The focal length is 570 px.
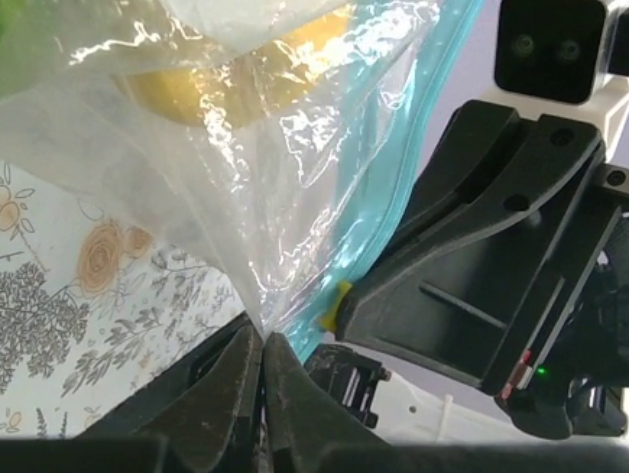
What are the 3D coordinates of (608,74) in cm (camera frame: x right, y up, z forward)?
(11.4, 6.3, 23.5)

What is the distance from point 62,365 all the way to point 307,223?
202mm

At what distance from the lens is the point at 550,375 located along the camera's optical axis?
0.308m

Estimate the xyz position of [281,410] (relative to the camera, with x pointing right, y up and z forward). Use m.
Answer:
(-0.005, -0.027, 0.088)

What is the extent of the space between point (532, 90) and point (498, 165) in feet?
0.157

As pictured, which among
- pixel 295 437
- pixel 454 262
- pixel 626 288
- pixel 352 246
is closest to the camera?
pixel 295 437

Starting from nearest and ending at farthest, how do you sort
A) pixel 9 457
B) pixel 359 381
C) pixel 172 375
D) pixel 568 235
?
pixel 9 457
pixel 568 235
pixel 172 375
pixel 359 381

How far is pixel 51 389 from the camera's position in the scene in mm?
278

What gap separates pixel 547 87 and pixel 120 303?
0.247 m

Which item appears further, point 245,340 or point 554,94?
point 554,94

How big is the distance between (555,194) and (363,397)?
343 mm

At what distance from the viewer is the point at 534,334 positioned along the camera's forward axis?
0.208 meters

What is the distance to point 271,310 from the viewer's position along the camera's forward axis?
0.136m

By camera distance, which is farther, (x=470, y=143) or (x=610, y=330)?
(x=610, y=330)

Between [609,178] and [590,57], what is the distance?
48 mm

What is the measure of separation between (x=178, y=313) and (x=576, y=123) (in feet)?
0.979

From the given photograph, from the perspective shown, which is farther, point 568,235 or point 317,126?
point 568,235

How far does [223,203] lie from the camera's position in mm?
126

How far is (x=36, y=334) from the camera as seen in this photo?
25.6cm

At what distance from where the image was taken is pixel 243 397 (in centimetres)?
9.3

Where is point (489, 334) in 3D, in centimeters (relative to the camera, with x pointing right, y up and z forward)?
(6.2, -3.5, 20.4)

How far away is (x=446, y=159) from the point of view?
0.714ft

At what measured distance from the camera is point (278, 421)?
0.084 meters
